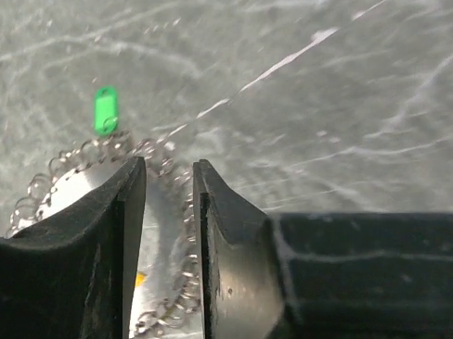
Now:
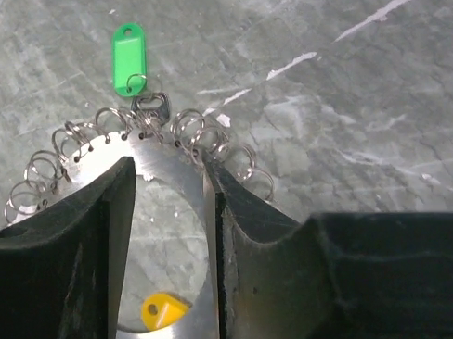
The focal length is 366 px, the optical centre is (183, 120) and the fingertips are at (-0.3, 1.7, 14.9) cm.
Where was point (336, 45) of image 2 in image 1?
[240, 94]
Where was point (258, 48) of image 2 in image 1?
[191, 98]
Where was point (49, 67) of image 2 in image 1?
[48, 118]
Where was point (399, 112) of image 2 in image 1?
[281, 132]
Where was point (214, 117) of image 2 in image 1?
[163, 144]
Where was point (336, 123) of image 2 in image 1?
[242, 142]
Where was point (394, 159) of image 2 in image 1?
[279, 162]
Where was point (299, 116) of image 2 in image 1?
[218, 139]
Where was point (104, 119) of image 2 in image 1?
[87, 150]
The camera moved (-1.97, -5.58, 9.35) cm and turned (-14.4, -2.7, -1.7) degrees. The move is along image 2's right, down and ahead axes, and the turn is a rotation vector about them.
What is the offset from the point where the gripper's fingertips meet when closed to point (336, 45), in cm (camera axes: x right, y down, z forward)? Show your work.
Same point in image 1: (240, 94)
Lens distortion: small
With the camera's turn undone = (240, 94) rotated by (14.4, 2.7, 1.7) degrees = (264, -1)
Disparity in x = 264 − 336 = -72 px
Pixels from centre = 264 − 183 = 81 px
Depth = (focal length × move right − pixels from centre × move ahead) / disparity = (366 × (-1.97) − 81 × 9.35) / (-72) = (-721.02 − 757.35) / (-72) = -1478.37 / (-72) = 20.5 cm
Right of the camera = (x − centre x) × depth / focal length = (336 − 183) × 20.5 / 366 = 8.6 cm
Down from the camera = (y − centre y) × depth / focal length = (45 − 120) × 20.5 / 366 = -4.2 cm
From the fingertips = (right, down, depth) − fingertips = (8.6, -4.2, 20.5) − (-0.3, 1.7, 14.9) = (8.9, -5.9, 5.6) cm
Would the fingertips close on that exact spot? no
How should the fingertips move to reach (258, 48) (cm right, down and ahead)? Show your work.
Same point in image 1: (191, 98)
Lens distortion: small
With the camera's turn undone = (191, 98) rotated by (14.4, 2.7, 1.7) degrees = (211, 3)
Disparity in x = 211 − 258 = -47 px
Pixels from centre = 211 − 183 = 28 px
Depth = (focal length × move right − pixels from centre × move ahead) / disparity = (366 × (-1.97) − 28 × 9.35) / (-47) = (-721.02 − 261.8) / (-47) = -982.82 / (-47) = 20.9 cm
Right of the camera = (x − centre x) × depth / focal length = (258 − 183) × 20.9 / 366 = 4.3 cm
Down from the camera = (y − centre y) × depth / focal length = (48 − 120) × 20.9 / 366 = -4.1 cm
From the fingertips = (right, down, depth) − fingertips = (4.3, -4.1, 20.9) − (-0.3, 1.7, 14.9) = (4.6, -5.8, 6.0) cm
Would the fingertips close on that exact spot? no
